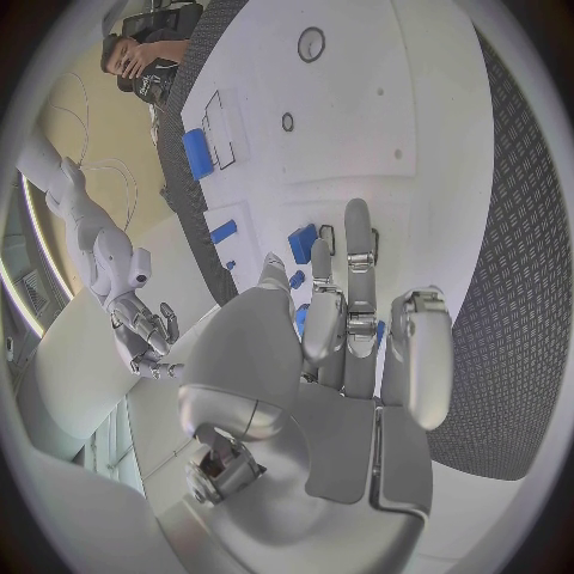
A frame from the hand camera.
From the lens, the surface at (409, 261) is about 97 mm away.
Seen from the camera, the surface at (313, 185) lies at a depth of 120 mm.
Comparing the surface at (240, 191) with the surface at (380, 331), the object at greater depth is the surface at (240, 191).
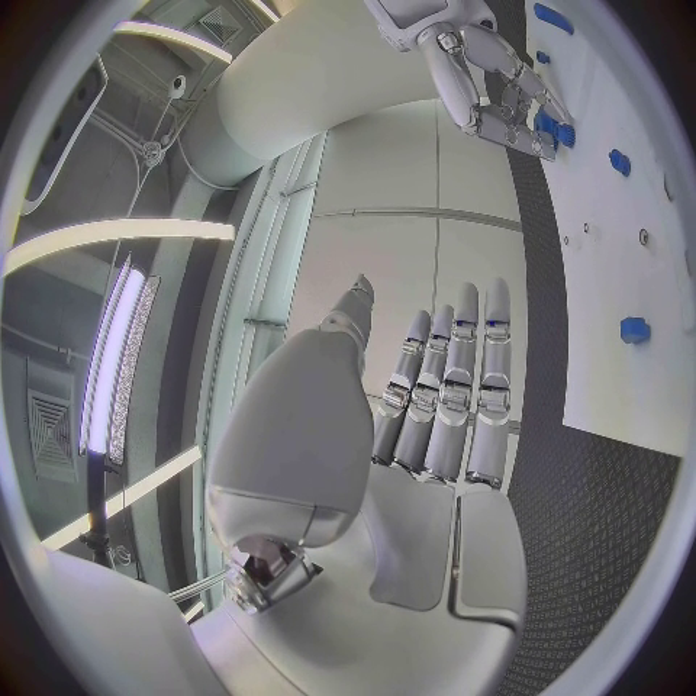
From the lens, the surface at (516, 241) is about 761 mm away.
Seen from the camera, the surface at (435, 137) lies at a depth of 954 mm.
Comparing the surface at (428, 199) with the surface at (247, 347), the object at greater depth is the surface at (247, 347).
